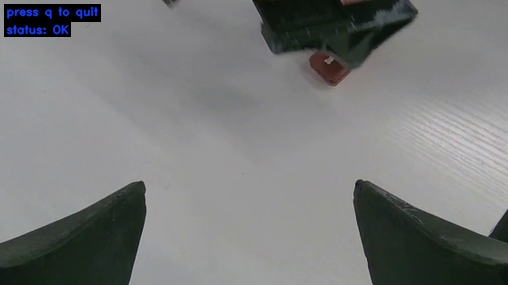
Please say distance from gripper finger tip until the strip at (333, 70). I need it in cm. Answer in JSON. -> {"value_cm": 24.3}
